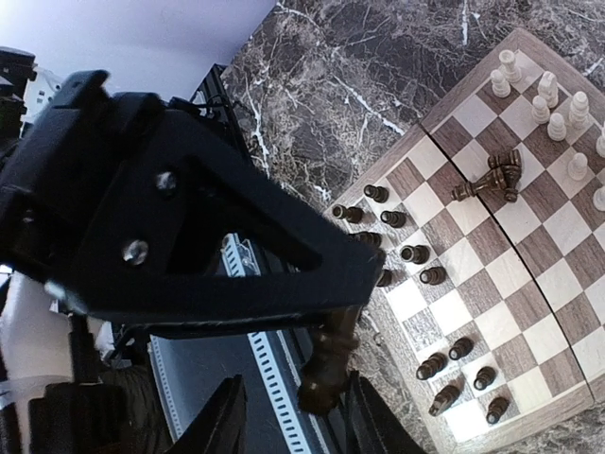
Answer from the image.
Q: What is the projected distance from the fingertips to the dark pawn at (376, 193) along the approach direction in centimeters? Just the number.
A: 21.0
Q: If the gripper moves 6.7 cm in the direction it points, is it still short of the board at (522, 292), or not?
A: yes
Q: Tell me the sideways offset of the board at (522, 292) relative to the end effector. In centimeters, please.
A: right 17.3
Q: Check whether the end effector's approach axis comes within 5 cm of the dark pawn at (376, 193).
A: no
